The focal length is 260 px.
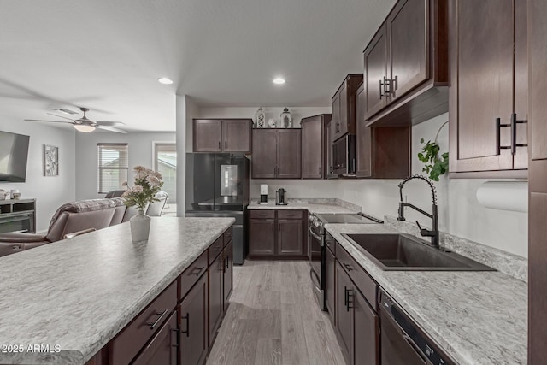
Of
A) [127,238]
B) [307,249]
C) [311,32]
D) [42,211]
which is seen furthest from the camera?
[42,211]

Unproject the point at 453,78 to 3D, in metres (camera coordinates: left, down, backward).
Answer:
(-0.76, -0.44, -1.10)

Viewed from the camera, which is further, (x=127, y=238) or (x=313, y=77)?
(x=313, y=77)

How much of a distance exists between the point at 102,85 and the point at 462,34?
4281 millimetres

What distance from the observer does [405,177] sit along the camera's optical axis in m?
2.23

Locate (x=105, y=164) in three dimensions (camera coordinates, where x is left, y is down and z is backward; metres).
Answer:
(4.64, -0.50, -7.21)

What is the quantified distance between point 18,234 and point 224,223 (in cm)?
244

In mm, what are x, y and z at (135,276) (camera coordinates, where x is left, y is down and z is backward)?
(568, 387, -1072)

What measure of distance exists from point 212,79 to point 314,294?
9.87ft

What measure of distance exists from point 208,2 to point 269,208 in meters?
2.94

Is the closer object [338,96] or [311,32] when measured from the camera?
[311,32]

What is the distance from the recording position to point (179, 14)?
2.15 m

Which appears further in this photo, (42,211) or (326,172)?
(42,211)

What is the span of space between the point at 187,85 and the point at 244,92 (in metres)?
0.84

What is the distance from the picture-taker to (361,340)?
1414 millimetres

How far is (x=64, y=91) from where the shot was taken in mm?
3949

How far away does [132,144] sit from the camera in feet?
23.4

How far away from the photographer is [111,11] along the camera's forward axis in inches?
82.4

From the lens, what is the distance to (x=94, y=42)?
8.39ft

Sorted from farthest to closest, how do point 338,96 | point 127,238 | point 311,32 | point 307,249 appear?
point 307,249 > point 338,96 > point 311,32 > point 127,238

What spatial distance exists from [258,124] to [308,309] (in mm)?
3121

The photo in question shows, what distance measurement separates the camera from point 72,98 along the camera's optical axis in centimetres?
433

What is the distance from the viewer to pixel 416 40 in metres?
1.30
